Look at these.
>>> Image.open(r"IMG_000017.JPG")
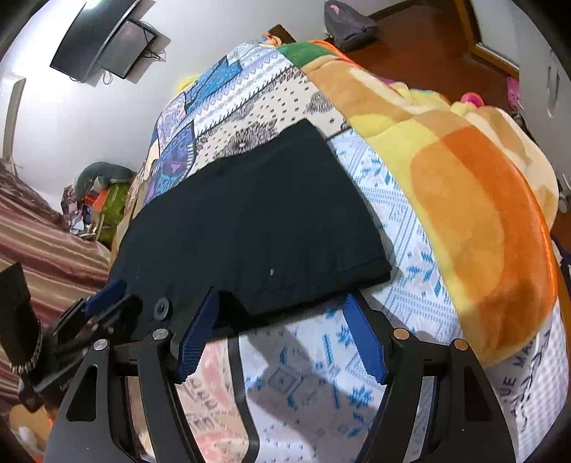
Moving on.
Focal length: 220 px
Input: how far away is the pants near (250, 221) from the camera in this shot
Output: Approximately 15.5 centimeters.
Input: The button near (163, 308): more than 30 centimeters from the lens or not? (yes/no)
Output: No.
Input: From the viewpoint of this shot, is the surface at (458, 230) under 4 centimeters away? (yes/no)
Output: No.
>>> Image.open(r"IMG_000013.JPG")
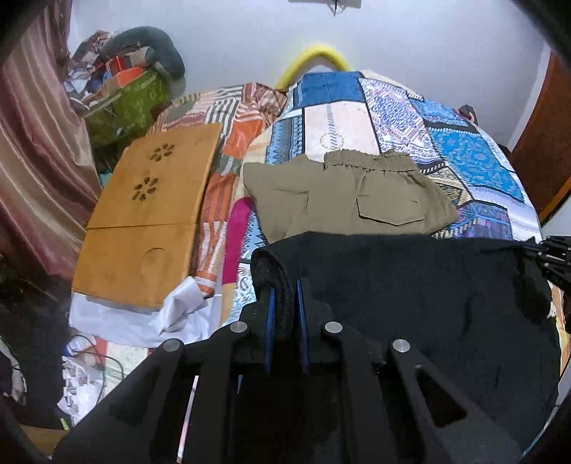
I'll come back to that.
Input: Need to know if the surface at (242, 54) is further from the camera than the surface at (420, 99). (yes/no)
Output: Yes.
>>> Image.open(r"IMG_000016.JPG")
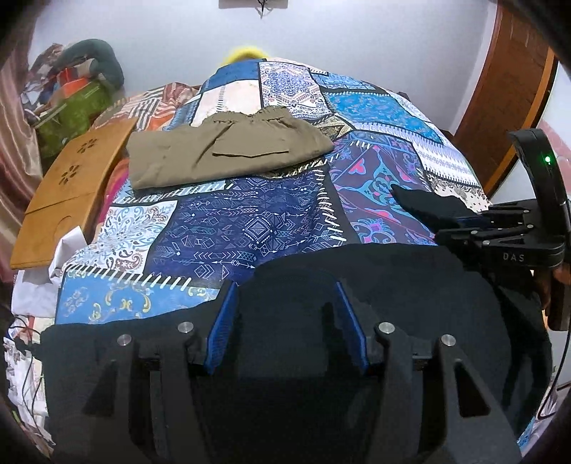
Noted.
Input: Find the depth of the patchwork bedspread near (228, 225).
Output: Approximately 24.0 centimeters.
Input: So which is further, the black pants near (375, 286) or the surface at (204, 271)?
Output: The surface at (204, 271).
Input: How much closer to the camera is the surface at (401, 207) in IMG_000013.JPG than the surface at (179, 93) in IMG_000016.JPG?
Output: 36.6 centimeters.
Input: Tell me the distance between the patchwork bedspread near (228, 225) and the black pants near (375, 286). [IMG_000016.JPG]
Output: Approximately 16.7 centimeters.
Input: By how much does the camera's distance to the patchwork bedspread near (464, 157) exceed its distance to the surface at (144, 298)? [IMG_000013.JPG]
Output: Approximately 8.1 centimeters.
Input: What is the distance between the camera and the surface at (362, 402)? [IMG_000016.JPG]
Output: Approximately 7.4 centimeters.
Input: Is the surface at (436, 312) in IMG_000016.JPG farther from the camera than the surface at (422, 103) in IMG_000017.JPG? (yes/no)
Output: No.
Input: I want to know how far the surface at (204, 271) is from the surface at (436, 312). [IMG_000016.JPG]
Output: Approximately 19.2 centimeters.
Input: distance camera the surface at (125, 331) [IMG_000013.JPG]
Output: Approximately 34.2 centimeters.
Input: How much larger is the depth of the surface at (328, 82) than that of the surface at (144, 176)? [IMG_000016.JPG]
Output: Approximately 29.5 centimeters.
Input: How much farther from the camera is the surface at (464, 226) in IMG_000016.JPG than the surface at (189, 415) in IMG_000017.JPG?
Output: 7.2 centimeters.
